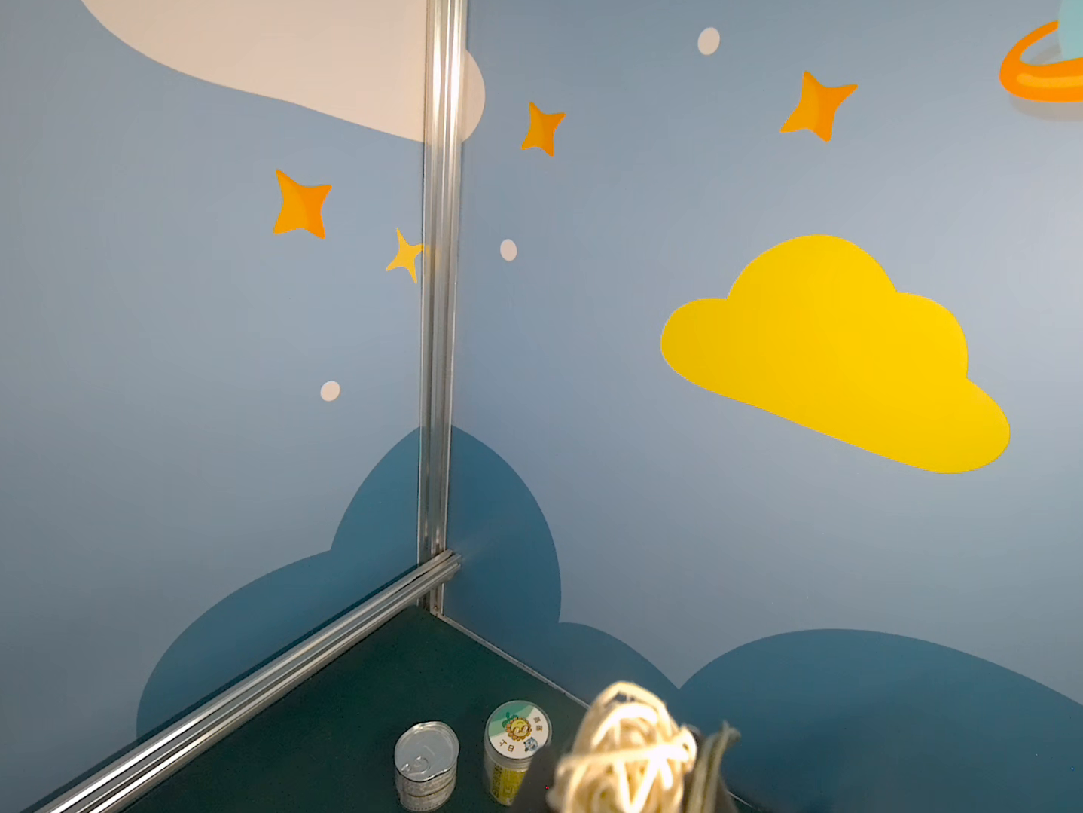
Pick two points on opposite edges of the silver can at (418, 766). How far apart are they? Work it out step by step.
Real size ≈ 6.8 cm
Edge pixels: (395, 766), (455, 766)
Size in the image = 455 - 395 = 60 px
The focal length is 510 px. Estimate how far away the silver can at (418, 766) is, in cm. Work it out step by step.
Depth = focal length · real size / size in the image = 510 · 6.8 / 60 = 57.8 cm
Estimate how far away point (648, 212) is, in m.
0.543
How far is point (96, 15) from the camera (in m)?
0.349
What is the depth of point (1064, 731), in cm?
51.9
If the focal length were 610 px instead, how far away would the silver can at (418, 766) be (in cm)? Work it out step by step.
Depth = focal length · real size / size in the image = 610 · 6.8 / 60 = 69.1 cm
